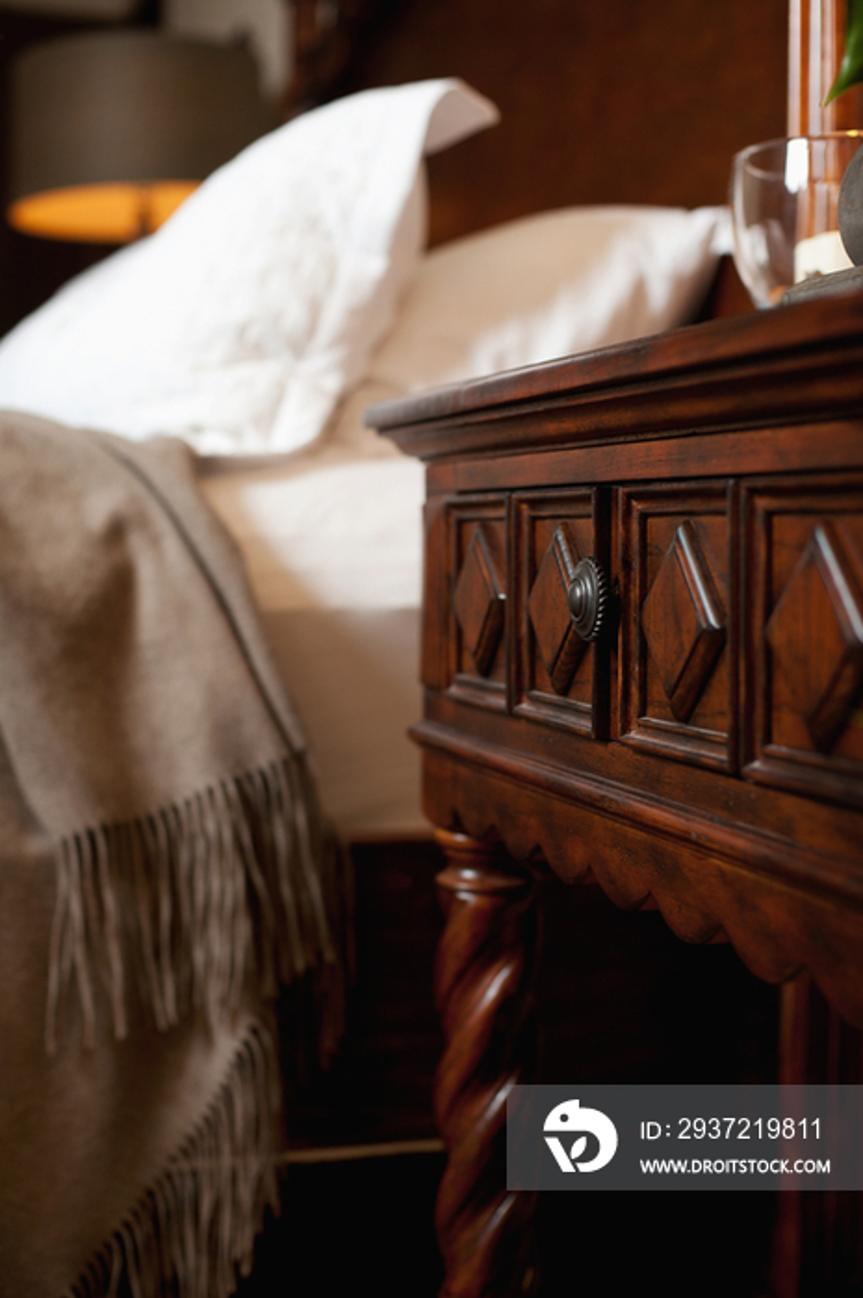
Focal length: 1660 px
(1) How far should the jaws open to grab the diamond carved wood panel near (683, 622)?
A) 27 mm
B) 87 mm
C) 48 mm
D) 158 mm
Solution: C
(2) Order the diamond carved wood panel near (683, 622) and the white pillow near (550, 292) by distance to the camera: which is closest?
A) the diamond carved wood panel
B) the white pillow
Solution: A
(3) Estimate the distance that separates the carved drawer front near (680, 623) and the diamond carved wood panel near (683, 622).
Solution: 3 mm.
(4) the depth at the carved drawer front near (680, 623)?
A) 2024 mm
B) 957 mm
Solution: B
